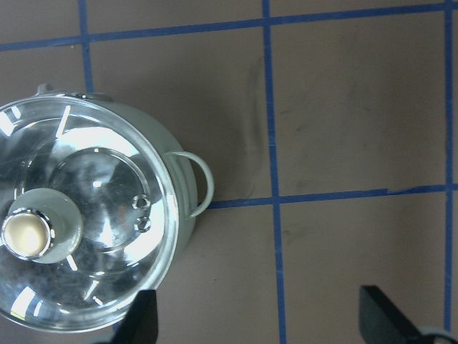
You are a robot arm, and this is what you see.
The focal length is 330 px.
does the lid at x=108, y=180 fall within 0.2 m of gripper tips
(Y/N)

N

